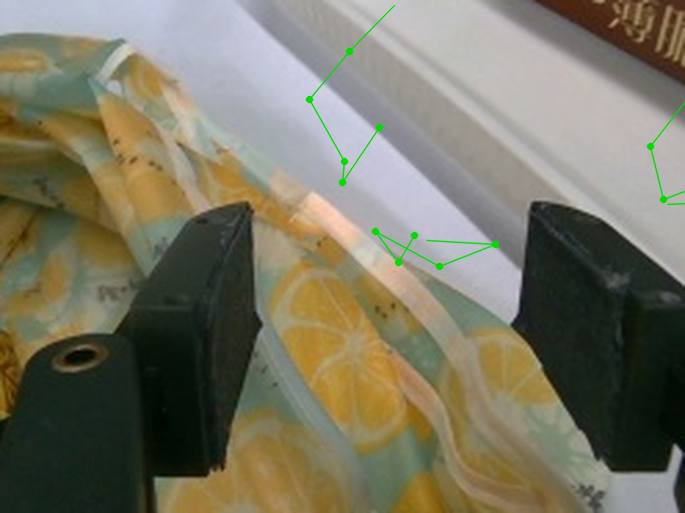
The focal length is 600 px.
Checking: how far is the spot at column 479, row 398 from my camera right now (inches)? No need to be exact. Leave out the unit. 5
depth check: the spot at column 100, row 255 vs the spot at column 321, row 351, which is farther spot at column 100, row 255
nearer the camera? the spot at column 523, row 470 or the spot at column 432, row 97 spot at column 523, row 470
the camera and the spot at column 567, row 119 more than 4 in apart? Yes.
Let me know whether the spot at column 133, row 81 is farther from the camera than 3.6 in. Yes.
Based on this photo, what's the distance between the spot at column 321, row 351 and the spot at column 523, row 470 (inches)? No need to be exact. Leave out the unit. 2
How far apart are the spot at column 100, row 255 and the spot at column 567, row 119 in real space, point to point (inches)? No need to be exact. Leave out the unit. 7
